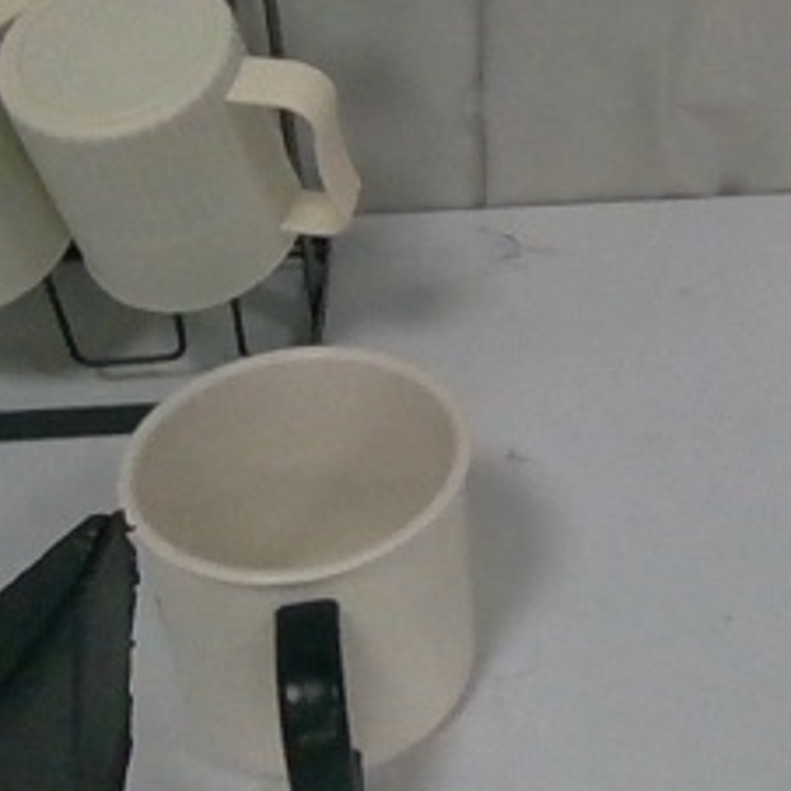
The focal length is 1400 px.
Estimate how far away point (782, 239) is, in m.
0.627
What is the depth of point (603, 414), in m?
0.524
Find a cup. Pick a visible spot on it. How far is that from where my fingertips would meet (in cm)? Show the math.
Where the fingertips would meet: at (643, 522), depth ≈ 10.0 cm
Cup: at (295, 481), depth ≈ 44.1 cm
Ahead = object depth - fingertip depth = 44.1 - 10.0 = 34.1 cm
Right of the fingertips ≈ -8.3 cm
Down from the fingertips ≈ 6.4 cm
Straight-line distance = √(ahead² + right² + down²) = √(34.1² + (-8.3)² + 6.4²) = 35.7 cm
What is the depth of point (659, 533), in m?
0.469
